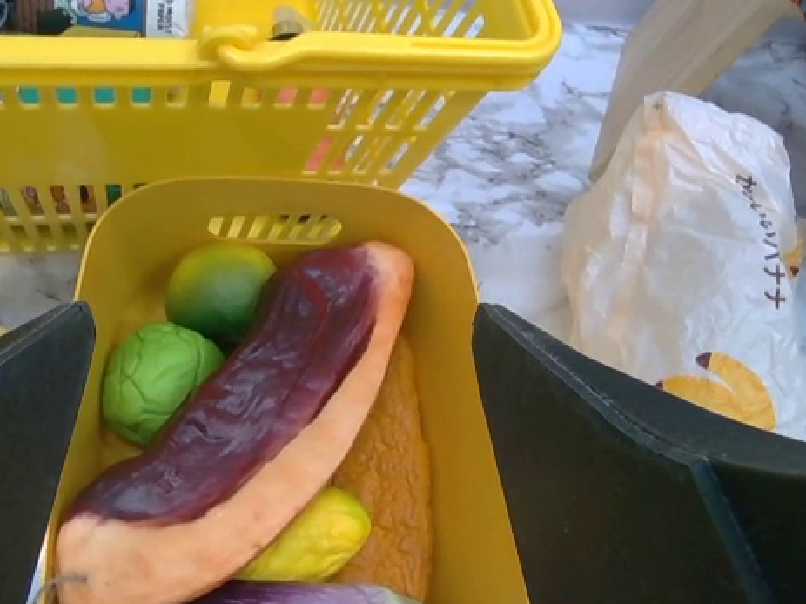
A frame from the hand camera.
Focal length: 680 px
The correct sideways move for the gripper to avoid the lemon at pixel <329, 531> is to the left.
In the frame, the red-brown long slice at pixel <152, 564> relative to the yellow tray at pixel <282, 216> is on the left.
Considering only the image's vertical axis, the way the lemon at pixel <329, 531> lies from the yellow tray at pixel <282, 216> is down.
